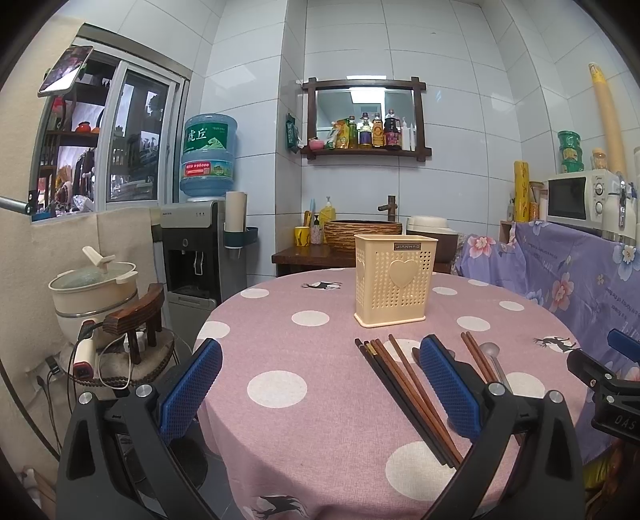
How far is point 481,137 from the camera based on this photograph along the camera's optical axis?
1.141 m

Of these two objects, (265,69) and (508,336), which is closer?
(508,336)

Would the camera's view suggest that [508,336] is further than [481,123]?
No

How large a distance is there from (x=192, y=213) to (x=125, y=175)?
1.397 feet

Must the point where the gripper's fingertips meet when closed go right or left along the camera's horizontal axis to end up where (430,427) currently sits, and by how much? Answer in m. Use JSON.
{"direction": "right", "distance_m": 0.108}

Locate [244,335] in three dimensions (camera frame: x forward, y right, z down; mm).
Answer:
(387, -127, 112)

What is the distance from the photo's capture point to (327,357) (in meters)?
0.330

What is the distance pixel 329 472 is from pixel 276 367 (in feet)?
0.563

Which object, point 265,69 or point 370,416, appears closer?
point 370,416

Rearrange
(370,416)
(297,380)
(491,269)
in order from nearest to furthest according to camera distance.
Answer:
(370,416) → (297,380) → (491,269)

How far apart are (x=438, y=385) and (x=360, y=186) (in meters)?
1.427

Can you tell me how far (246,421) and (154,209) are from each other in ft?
3.554

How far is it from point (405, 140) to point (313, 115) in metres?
0.588

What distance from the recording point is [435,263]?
95.2 cm

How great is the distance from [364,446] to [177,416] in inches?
7.21

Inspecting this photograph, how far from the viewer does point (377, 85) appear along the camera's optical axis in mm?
1168

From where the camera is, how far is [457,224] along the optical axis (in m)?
1.317

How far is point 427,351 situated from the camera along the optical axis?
3.95 inches

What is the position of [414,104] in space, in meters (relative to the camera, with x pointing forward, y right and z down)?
(1.170, 0.568, -0.999)

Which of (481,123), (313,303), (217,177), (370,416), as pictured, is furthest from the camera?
(481,123)

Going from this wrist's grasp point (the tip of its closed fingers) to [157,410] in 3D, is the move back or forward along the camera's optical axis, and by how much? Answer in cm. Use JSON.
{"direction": "back", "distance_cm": 7.4}

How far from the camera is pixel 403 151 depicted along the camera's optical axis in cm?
121.5

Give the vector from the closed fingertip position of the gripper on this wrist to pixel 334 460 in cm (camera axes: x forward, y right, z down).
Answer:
(3.3, 1.2, 13.0)

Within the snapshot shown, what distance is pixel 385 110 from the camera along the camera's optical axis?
4.101 ft

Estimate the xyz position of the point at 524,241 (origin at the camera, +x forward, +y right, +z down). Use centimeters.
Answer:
(95.3, 106.6, -14.2)

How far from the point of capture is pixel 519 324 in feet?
1.229

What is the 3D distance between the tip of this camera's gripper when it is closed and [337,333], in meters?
0.282
